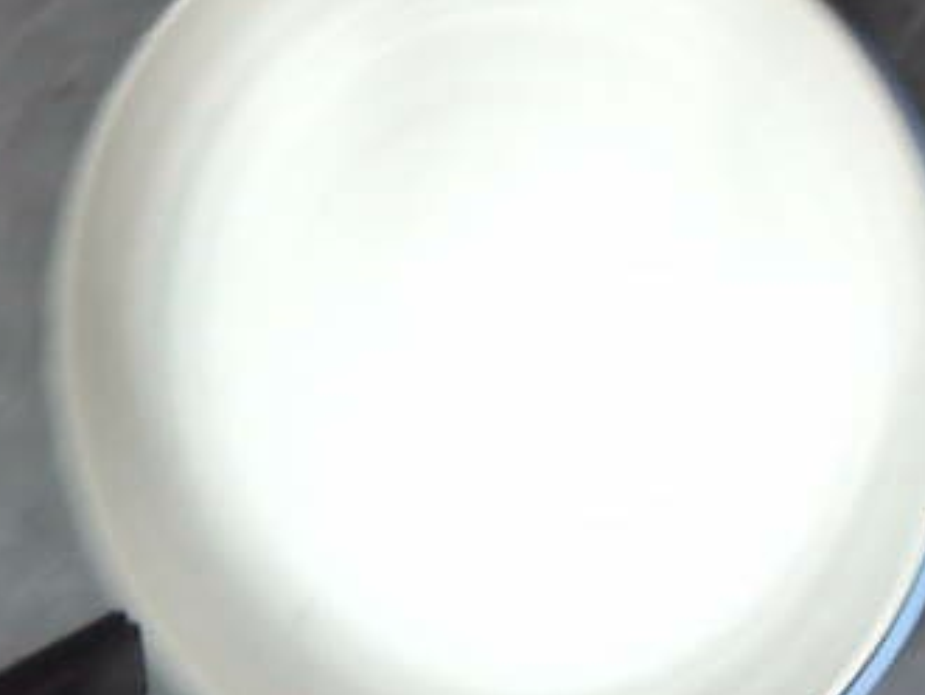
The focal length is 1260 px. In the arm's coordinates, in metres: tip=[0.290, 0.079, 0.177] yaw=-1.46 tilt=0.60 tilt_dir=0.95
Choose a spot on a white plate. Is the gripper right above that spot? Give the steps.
White plate: at (511, 348)
Going straight down, the gripper lands at: (913, 517)
Offset right in the picture ≈ -0.094 m
Offset up in the picture ≈ 0.031 m
Picture right, in the arm's axes = (cos(yaw), sin(yaw)) = (cos(-1.46), sin(-1.46)) = (0.111, -0.994)
Picture up, in the arm's axes = (-sin(yaw), cos(yaw)) = (0.994, 0.111)
Move = offset right * picture right + offset up * picture up = -0.094 * (0.111, -0.994) + 0.031 * (0.994, 0.111) = (0.020, 0.097) m
Goal = tip + move = (0.290, 0.079) + (0.020, 0.097) = (0.310, 0.176) m
Length of the move = sqrt(0.020^2 + 0.097^2) = 0.099 m
Lined up (within 0.02 m)? 0.099 >= 0.02, so no
